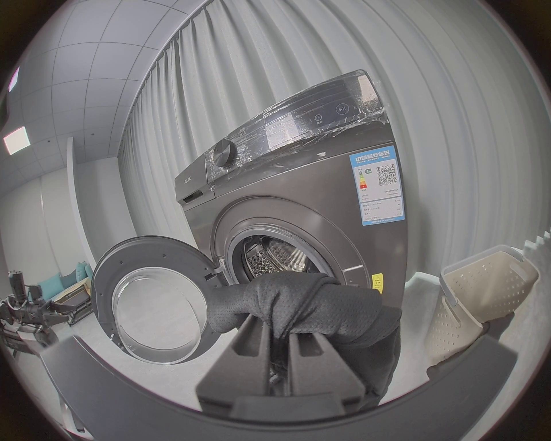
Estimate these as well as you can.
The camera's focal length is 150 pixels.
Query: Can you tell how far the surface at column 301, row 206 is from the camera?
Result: 26.3 cm.
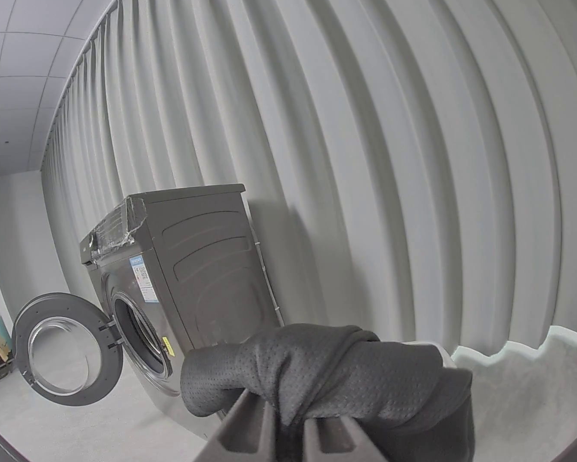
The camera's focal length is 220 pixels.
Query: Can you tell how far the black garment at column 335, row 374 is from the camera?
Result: 6.0 cm.
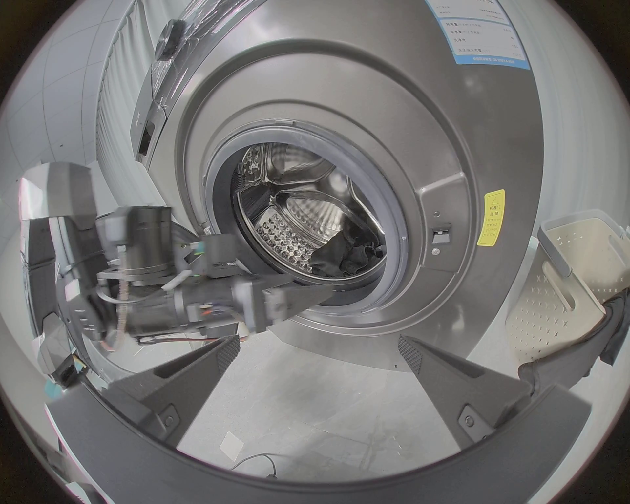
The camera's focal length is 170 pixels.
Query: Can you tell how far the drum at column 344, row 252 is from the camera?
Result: 42.4 cm.
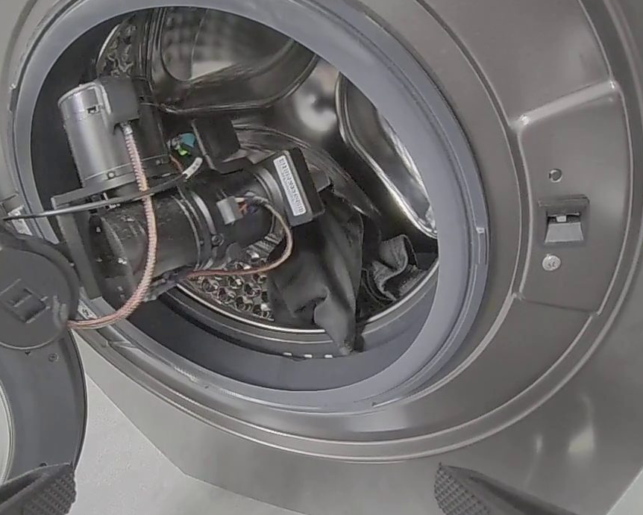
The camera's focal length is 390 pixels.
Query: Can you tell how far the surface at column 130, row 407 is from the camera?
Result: 44.2 cm.
